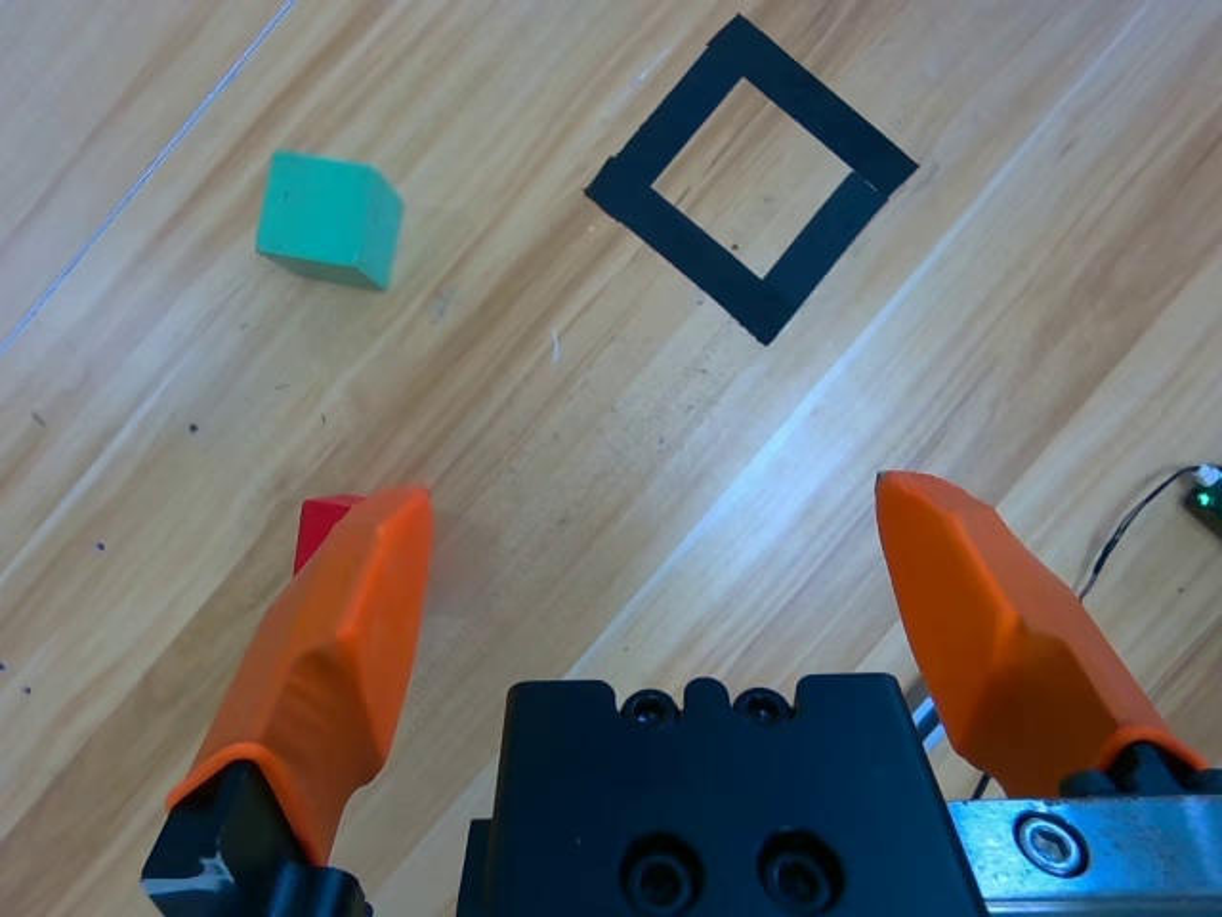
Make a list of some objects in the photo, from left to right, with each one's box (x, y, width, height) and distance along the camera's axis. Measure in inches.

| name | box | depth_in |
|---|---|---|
| green cube | [256, 151, 147, 139] | 11.3 |
| black tape square | [586, 15, 330, 329] | 12.8 |

